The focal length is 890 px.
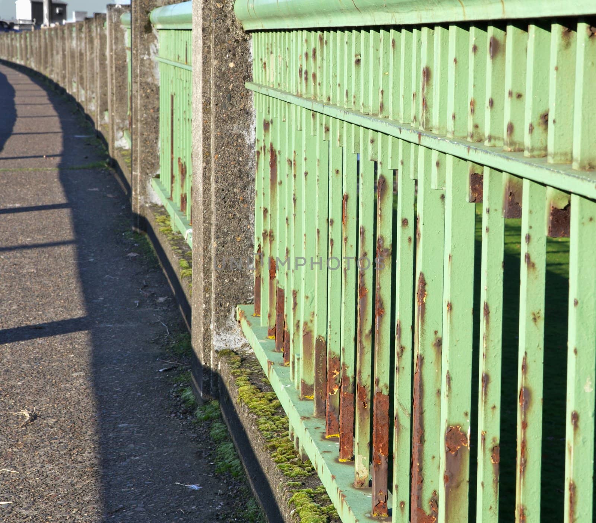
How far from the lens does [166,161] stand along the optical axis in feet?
23.0

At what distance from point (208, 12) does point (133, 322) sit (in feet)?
7.65

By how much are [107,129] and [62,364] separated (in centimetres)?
826

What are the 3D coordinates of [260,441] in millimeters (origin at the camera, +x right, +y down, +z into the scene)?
(-134, 654, 3217)

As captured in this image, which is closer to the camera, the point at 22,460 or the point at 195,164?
the point at 22,460

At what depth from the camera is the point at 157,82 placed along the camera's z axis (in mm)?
7469

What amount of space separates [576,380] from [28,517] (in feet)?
8.09

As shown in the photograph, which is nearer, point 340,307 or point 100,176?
point 340,307

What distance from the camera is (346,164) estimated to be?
253cm

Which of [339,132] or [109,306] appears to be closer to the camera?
[339,132]

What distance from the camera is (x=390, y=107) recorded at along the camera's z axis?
214cm

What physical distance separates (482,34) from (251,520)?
2149 millimetres

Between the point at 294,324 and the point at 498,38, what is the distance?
1734 mm

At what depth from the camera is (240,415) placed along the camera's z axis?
11.8 ft

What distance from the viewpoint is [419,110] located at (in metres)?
1.95

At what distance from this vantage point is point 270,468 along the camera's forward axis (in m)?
3.04

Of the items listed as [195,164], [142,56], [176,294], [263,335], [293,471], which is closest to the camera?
[293,471]

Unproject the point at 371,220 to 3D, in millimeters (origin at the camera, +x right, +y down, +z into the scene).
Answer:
(202, -111, 2424)

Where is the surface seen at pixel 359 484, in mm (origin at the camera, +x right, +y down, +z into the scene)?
(171, 620, 2473)

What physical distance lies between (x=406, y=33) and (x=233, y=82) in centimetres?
197

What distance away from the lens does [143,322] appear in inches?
221

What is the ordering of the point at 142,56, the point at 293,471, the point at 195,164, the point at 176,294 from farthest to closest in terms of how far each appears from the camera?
the point at 142,56 → the point at 176,294 → the point at 195,164 → the point at 293,471

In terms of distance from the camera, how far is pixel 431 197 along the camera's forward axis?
190 cm
